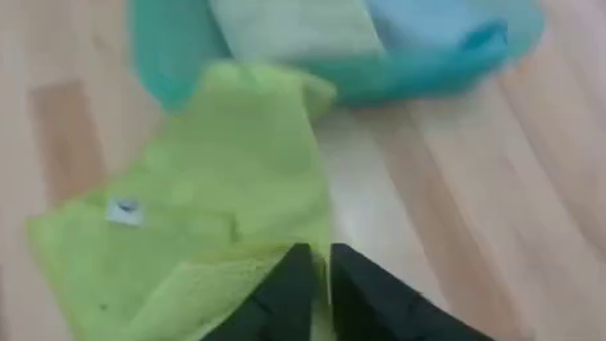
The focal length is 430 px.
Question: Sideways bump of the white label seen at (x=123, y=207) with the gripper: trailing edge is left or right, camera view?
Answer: right

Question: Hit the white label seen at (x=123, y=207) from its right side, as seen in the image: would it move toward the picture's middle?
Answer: no

